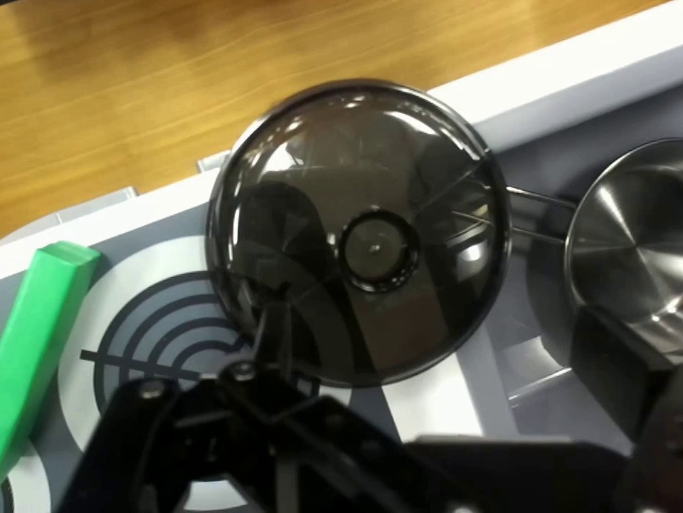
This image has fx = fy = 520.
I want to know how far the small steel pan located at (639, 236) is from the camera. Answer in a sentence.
Looking through the camera, the small steel pan located at (639, 236) is about 305 mm away.
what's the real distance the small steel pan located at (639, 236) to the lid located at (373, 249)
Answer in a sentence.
distance from the small steel pan located at (639, 236) to the lid located at (373, 249) is roughly 196 mm
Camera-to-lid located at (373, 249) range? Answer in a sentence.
The depth at the lid located at (373, 249) is 194 mm.
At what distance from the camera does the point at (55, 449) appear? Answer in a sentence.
From where the picture was taken, the point at (55, 449) is about 211 mm away.
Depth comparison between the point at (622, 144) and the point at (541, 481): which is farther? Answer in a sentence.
When the point at (622, 144) and the point at (541, 481) are compared by camera distance, the farther is the point at (622, 144).
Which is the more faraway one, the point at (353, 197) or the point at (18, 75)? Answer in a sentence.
Of the two, the point at (353, 197) and the point at (18, 75), the farther is the point at (18, 75).
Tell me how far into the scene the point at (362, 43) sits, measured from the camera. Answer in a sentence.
From the lens, the point at (362, 43) is about 715 mm away.
